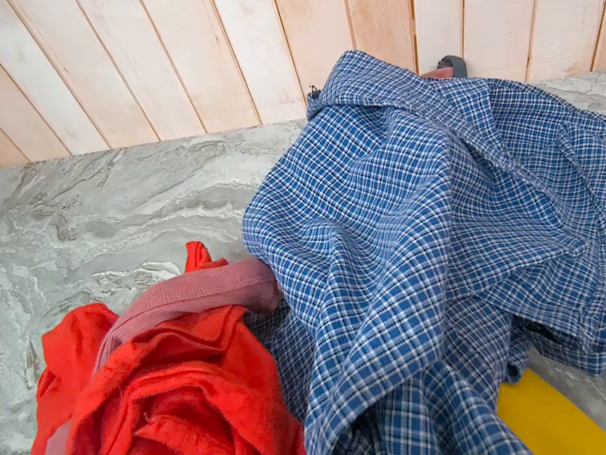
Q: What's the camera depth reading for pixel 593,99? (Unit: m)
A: 0.400 m
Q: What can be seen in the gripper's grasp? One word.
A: Nothing
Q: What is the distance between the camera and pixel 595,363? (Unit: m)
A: 0.210 m
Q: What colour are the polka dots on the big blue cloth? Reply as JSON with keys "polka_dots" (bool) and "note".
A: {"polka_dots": false, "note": "The blue cloth has a checked pattern with white lines, not polka dots."}
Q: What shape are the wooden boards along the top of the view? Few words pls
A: long, straight strips
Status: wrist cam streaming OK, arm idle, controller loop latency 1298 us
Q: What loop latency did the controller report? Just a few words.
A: 1298 us
